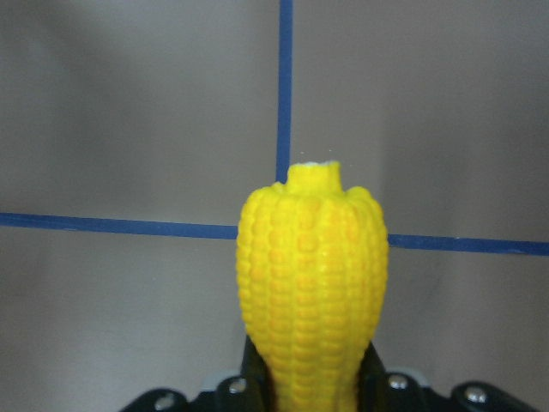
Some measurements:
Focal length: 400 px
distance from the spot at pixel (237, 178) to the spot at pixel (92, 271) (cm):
13.1
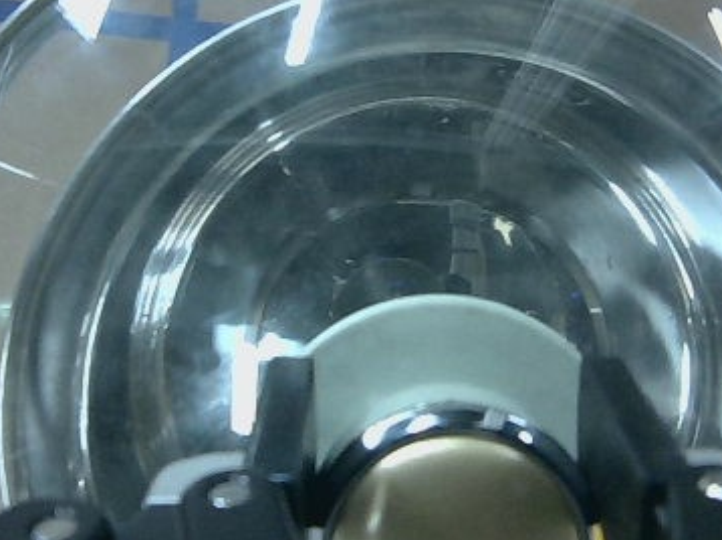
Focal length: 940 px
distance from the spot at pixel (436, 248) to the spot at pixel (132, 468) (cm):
8.1
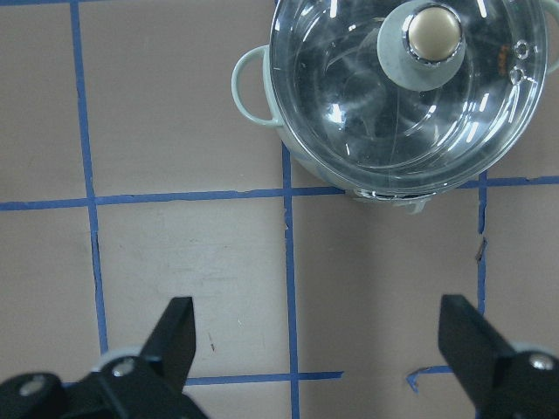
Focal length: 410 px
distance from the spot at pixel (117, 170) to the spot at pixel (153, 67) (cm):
12.9
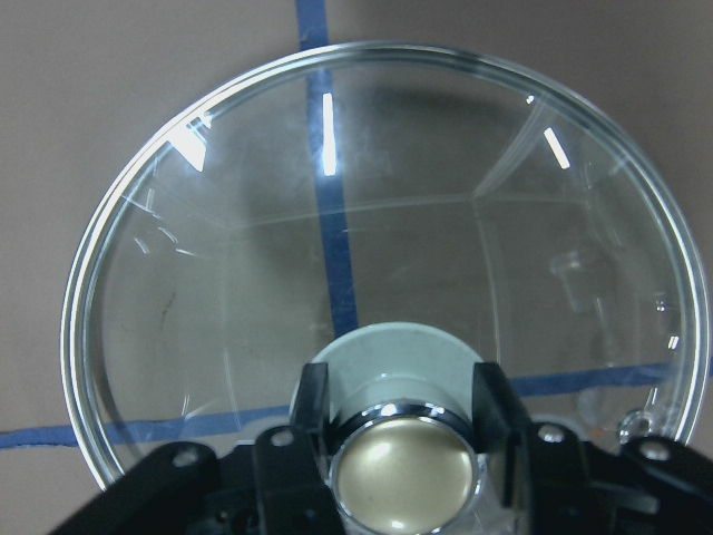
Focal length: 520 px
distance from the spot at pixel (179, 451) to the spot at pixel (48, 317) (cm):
13.4
